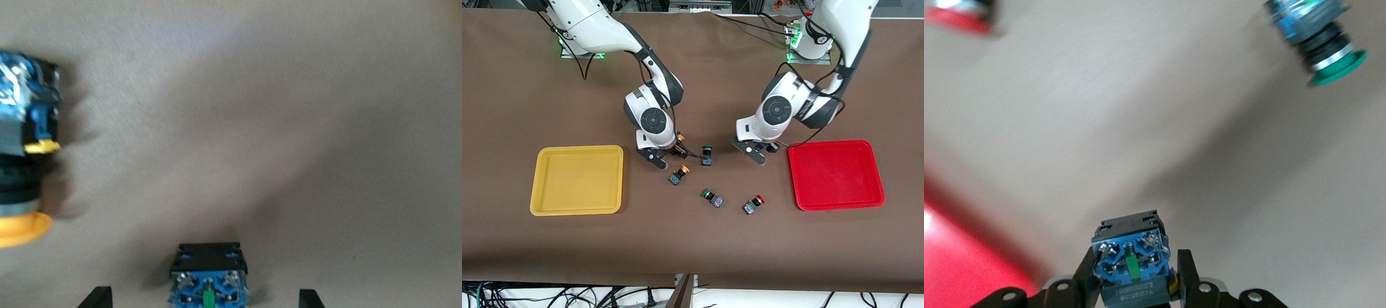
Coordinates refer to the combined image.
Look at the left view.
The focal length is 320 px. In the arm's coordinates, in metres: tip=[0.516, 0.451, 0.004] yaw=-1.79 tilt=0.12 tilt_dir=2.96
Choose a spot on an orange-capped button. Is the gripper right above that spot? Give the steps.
Orange-capped button: pixel (209, 302)
Going straight down, the gripper lands at: (208, 295)
Offset right in the image ≈ 0.002 m
Offset up in the image ≈ 0.009 m (as if seen from straight overhead; perspective puts the point's pixel below the landing spot)
Image right, in the arm's axes = (cos(yaw), sin(yaw)) = (cos(-1.79), sin(-1.79)) = (-0.217, -0.976)
Image up, in the arm's axes = (-sin(yaw), cos(yaw)) = (0.976, -0.217)
Move = offset right × image right + offset up × image up = 0.002 × (-0.217, -0.976) + 0.009 × (0.976, -0.217) = (0.008, -0.004) m
Goal = tip + move = (0.516, 0.451) + (0.008, -0.004) = (0.524, 0.447) m
Distance to move = √(0.008² + (-0.004)²) = 0.009 m
Lined up (within 0.02 m)? 0.009 < 0.02, so yes
